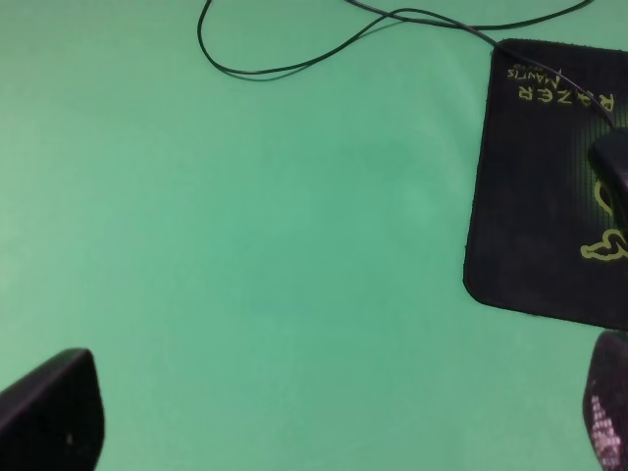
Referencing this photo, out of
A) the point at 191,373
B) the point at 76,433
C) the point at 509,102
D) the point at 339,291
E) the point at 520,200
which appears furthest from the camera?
the point at 509,102

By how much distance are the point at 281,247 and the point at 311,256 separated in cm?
2.2

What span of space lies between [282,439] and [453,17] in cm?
37.3

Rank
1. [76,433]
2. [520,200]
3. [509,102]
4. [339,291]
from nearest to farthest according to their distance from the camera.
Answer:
[76,433] → [339,291] → [520,200] → [509,102]

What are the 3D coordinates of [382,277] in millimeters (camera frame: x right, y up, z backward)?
(41, -25, -387)

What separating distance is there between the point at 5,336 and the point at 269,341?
0.164m

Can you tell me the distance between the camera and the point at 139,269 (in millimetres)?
395

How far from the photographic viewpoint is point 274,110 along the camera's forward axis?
18.22 inches

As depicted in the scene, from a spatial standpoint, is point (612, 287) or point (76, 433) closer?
point (76, 433)

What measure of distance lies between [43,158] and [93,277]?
0.374 feet

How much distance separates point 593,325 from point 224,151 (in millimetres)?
276

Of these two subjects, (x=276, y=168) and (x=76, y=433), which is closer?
(x=76, y=433)

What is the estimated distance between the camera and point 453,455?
0.330 meters

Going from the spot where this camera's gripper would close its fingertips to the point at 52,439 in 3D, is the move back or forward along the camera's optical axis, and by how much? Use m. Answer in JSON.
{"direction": "back", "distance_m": 0.019}

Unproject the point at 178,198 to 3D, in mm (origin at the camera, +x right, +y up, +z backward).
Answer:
(-100, 28, -423)

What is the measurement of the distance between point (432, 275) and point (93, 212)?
0.237 metres

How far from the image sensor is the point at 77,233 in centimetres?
41.0

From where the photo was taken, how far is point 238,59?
0.492 m

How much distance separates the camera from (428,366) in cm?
35.6

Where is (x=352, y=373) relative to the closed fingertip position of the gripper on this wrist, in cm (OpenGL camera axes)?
(1.7, -5.0, -23.1)

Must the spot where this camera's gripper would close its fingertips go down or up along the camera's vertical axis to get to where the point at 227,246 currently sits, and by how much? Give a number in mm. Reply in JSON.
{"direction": "up", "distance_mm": 25}

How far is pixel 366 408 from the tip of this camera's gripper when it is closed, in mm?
231

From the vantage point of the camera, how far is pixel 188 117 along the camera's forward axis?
0.462 metres

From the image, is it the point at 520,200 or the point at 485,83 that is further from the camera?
the point at 485,83

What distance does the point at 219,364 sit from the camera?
359 millimetres

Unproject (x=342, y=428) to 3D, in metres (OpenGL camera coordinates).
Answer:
(0.014, -0.107, -0.338)

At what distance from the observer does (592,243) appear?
39.2 cm
